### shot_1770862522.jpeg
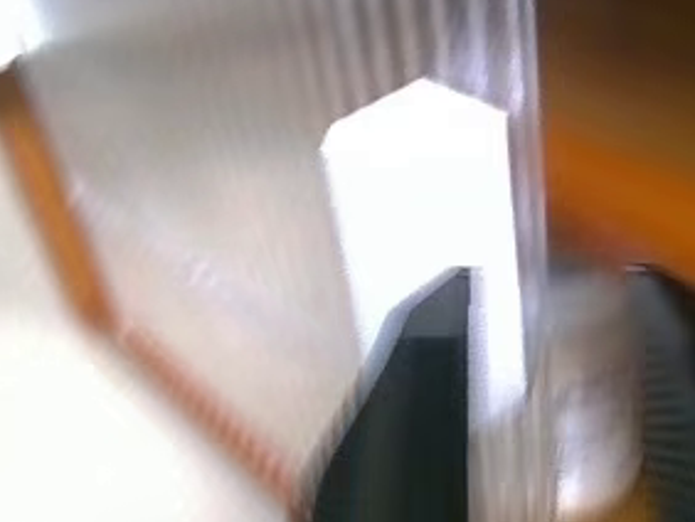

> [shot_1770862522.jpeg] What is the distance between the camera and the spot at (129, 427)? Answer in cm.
37.2 cm
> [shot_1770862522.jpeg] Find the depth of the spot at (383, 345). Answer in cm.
10.6 cm
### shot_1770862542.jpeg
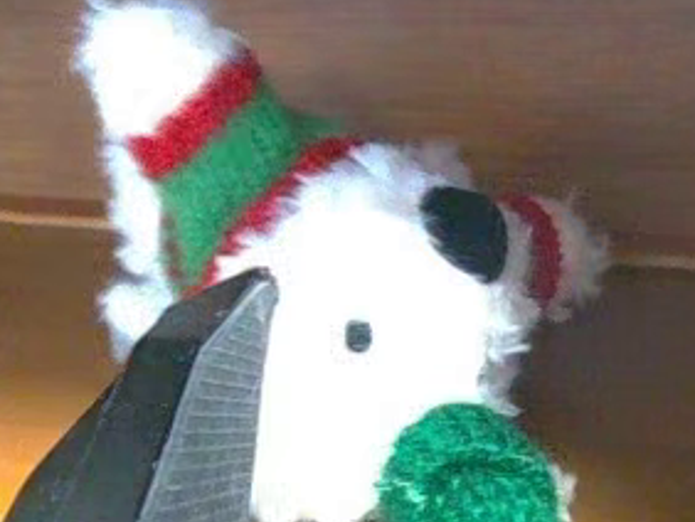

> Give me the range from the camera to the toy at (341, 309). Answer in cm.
20.1 cm
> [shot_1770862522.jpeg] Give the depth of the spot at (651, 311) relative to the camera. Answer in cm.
9.9 cm
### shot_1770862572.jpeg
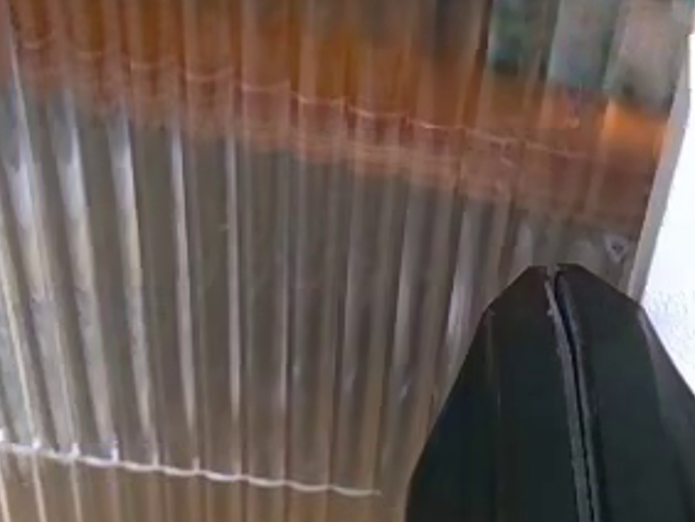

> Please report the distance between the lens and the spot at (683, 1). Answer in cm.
10.3 cm
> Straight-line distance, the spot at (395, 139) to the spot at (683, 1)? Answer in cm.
4.6 cm
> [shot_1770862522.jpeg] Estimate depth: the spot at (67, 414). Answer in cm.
38.2 cm
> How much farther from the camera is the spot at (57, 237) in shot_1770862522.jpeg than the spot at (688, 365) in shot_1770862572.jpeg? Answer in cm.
27.0 cm
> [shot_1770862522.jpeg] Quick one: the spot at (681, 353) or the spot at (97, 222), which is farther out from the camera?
the spot at (97, 222)
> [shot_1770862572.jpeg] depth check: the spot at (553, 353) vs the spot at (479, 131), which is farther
the spot at (479, 131)
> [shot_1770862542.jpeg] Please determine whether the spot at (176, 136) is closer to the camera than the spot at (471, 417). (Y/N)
N
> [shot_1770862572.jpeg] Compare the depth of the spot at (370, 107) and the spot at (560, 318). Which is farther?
the spot at (370, 107)
